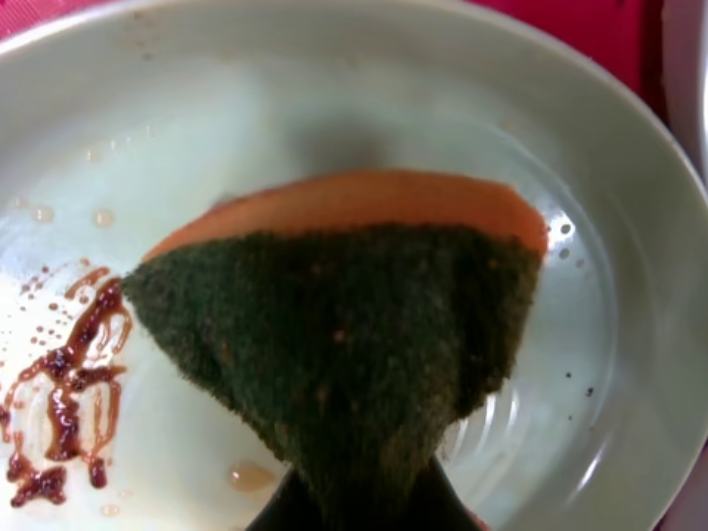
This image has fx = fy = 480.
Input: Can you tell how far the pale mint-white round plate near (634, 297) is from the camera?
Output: Somewhere near 10.9 cm.
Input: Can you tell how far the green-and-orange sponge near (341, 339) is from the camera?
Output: Somewhere near 7.0 cm.
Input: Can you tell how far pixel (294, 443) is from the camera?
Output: Somewhere near 7.1 cm.
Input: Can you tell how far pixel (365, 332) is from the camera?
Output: Somewhere near 7.0 cm.
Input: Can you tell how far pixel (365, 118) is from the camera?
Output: Somewhere near 8.5 cm.
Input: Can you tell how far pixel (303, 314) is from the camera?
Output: Somewhere near 7.1 cm.
